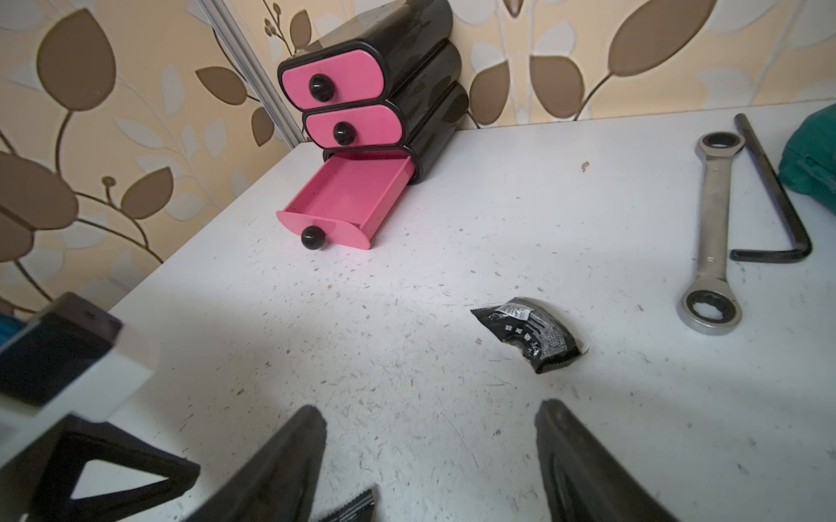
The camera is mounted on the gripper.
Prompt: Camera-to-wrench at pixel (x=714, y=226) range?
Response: around 251 millimetres

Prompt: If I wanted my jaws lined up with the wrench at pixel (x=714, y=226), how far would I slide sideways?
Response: 248 millimetres to the right

